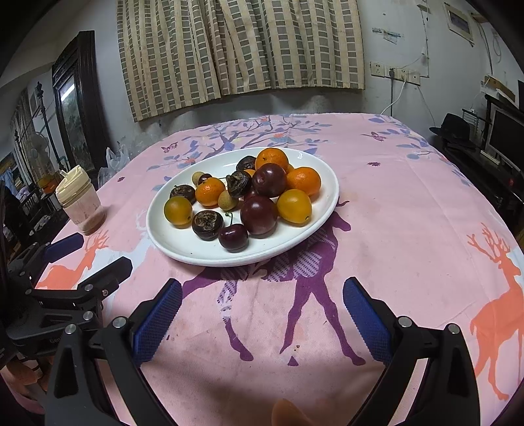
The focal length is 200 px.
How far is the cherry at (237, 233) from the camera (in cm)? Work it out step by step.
Actual span ≈ 2.8 cm
Edge pixels: (221, 228), (248, 237)
Span in pixels = √((248 − 221)² + (237 − 228)²) = 28 px
Distance from the camera = focal length × actual span ÷ span in pixels = 200 × 2.8 ÷ 28 = 20.0 cm
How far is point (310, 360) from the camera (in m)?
0.121
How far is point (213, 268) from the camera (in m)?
0.198
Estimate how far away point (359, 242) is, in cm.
20.0
